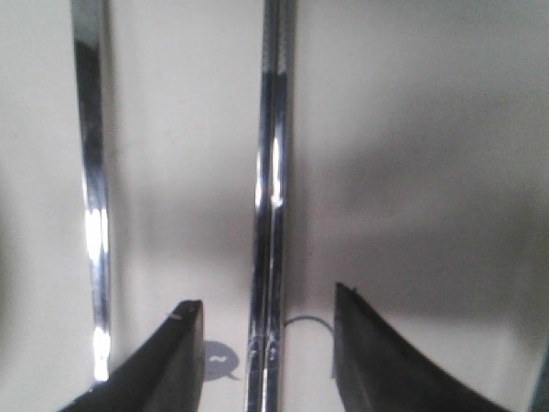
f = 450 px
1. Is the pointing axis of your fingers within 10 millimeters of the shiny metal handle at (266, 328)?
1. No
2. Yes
1
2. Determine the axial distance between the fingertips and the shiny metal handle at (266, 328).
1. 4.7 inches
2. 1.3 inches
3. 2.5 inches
2
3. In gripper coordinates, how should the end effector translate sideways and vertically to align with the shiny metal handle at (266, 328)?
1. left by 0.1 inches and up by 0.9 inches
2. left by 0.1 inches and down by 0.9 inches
2
